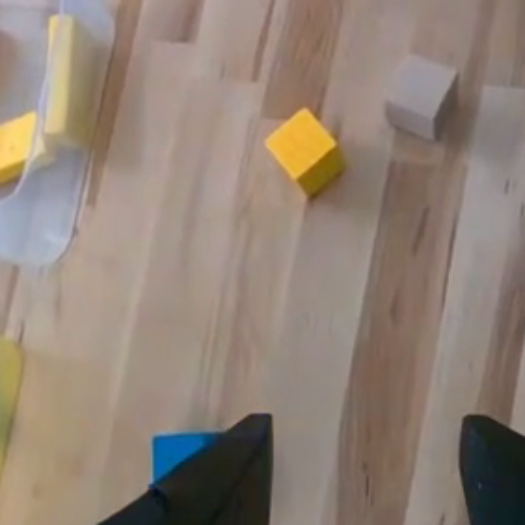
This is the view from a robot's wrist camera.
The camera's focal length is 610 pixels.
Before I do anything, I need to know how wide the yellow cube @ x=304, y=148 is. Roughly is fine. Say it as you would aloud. four centimetres
